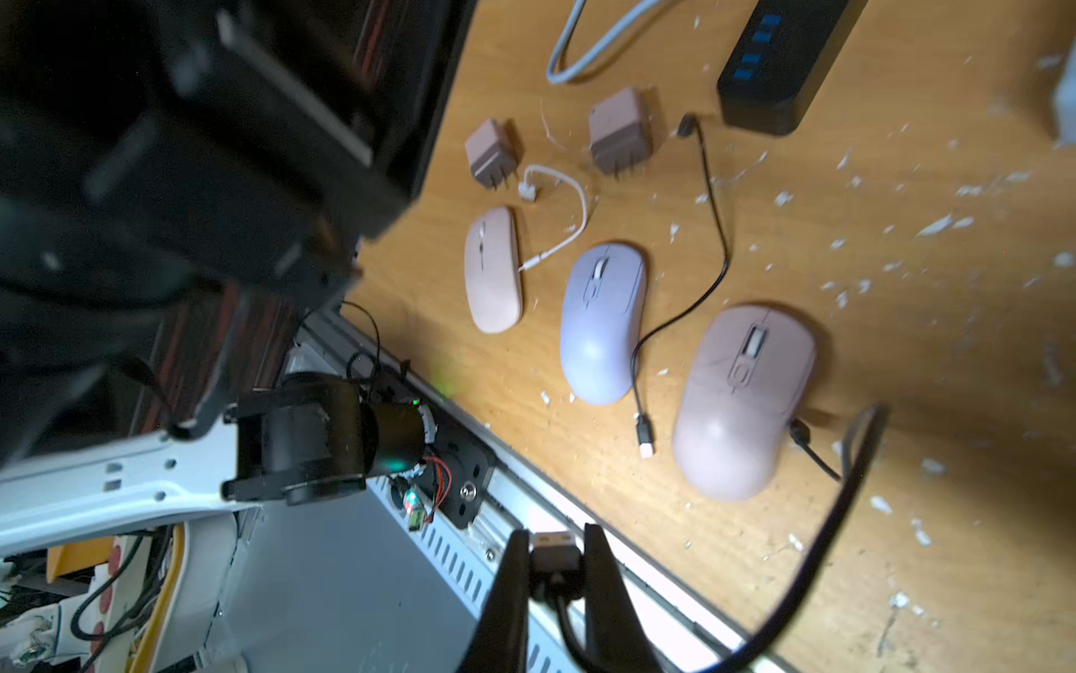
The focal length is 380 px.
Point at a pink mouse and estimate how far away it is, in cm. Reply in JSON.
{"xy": [746, 401], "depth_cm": 20.2}
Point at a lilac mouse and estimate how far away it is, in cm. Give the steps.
Location: (603, 326)
Endpoints: (561, 317), (640, 328)
Size in the image = sqrt((640 - 561)**2 + (328 - 317)**2) = 80 px
Real size ~ 5.5 cm
Distance from the camera = focal length * real size / size in the image = 380 * 5.5 / 80 = 26.1 cm
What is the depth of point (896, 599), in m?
0.187
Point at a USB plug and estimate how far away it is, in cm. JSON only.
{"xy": [553, 562], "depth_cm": 8.5}
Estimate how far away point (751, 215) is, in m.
0.245
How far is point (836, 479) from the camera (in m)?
0.205
